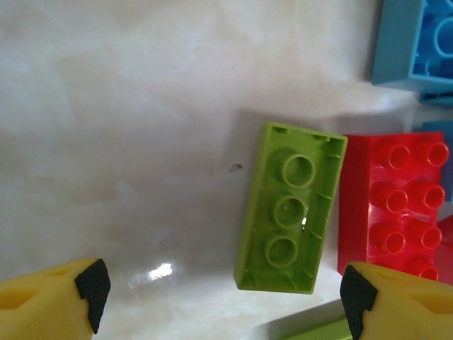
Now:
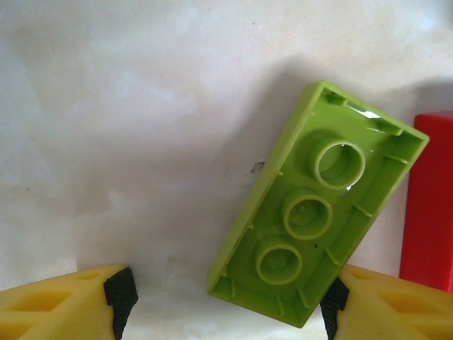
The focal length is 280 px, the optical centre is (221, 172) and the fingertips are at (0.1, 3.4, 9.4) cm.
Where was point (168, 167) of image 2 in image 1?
[167, 166]
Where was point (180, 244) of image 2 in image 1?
[172, 229]
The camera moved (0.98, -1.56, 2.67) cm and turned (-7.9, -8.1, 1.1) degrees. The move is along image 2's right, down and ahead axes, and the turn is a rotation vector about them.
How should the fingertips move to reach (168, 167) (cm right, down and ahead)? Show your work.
In image 1: (167, 166)
Lens distortion: small
Without the rotation = (167, 166) rotated by (7.9, 8.1, -1.1) degrees = (206, 128)
Shift in y = 128 − 167 = -39 px
Pixels from centre = 128 − 172 = -44 px
Depth = (focal length × move down − pixels from centre × move ahead) ÷ shift = (280 × (-1.56) − (-44) × 2.67) ÷ (-39) = (-436.8 − (-117.48)) ÷ (-39) = -319.32 ÷ (-39) = 8.2 cm
Right of the camera = (x − centre x) × depth ÷ focal length = (168 − 221) × 8.2 ÷ 280 = -1.6 cm
Down from the camera = (y − centre y) × depth ÷ focal length = (167 − 172) × 8.2 ÷ 280 = -0.1 cm
Offset = (right, down, depth) − fingertips = (-1.6, -0.1, 8.2) − (0.1, 3.4, 9.4) = (-1.7, -3.5, -1.2) cm
Between the fingers? no
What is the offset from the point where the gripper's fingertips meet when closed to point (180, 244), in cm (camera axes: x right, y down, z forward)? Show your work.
In image 1: (172, 229)
Lens distortion: small
Without the rotation = (172, 229) rotated by (7.9, 8.1, -1.1) degrees = (213, 190)
Shift in y = 190 − 244 = -54 px
Pixels from centre = 190 − 172 = 18 px
Depth = (focal length × move down − pixels from centre × move ahead) ÷ shift = (280 × (-1.56) − 18 × 2.67) ÷ (-54) = (-436.8 − 48.06) ÷ (-54) = -484.86 ÷ (-54) = 9.0 cm
Right of the camera = (x − centre x) × depth ÷ focal length = (180 − 221) × 9.0 ÷ 280 = -1.3 cm
Down from the camera = (y − centre y) × depth ÷ focal length = (244 − 172) × 9.0 ÷ 280 = 2.3 cm
Offset = (right, down, depth) − fingertips = (-1.3, 2.3, 9.0) − (0.1, 3.4, 9.4) = (-1.4, -1.1, -0.4) cm
Between the fingers? maybe
